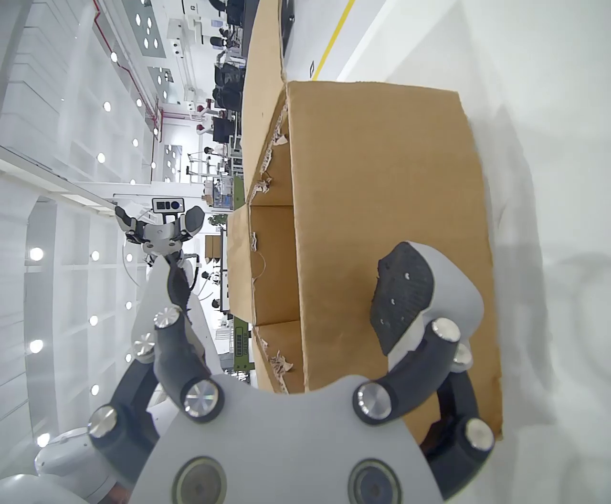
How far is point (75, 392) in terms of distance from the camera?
3.931 meters

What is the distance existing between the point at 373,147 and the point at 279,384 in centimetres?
22.1

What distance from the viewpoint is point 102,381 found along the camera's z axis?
4643 millimetres

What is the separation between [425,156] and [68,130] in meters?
6.150

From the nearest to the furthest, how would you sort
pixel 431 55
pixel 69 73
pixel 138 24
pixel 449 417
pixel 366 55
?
pixel 449 417 < pixel 431 55 < pixel 366 55 < pixel 69 73 < pixel 138 24

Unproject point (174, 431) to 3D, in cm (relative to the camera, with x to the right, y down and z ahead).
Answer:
(-2.8, 4.4, 4.9)

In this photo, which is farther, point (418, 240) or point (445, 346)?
point (418, 240)

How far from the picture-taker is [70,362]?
396.0 cm

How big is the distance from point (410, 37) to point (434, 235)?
24.5 centimetres

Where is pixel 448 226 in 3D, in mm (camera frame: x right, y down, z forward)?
(97, -10, 140)

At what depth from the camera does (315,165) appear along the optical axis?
0.438 feet

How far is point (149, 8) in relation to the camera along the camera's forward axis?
4.243 meters

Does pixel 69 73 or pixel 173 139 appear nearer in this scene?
pixel 69 73

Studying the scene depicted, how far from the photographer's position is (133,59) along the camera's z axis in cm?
509.0

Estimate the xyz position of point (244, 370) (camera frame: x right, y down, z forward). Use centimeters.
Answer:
(-19.1, 47.0, 82.3)

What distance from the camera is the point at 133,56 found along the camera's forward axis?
505.6 cm

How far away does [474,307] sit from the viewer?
7.4 cm

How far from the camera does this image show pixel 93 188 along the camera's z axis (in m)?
4.772

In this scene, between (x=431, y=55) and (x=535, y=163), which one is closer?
(x=535, y=163)

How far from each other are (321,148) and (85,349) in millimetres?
6394

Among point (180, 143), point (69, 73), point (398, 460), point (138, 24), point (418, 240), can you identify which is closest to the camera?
point (398, 460)

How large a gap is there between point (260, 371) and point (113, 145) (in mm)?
7040

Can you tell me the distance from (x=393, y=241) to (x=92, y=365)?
6.639m
